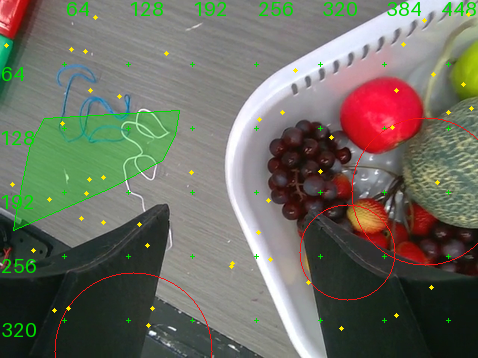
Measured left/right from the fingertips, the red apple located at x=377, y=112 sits 13.6 cm right.
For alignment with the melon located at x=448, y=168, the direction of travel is right.
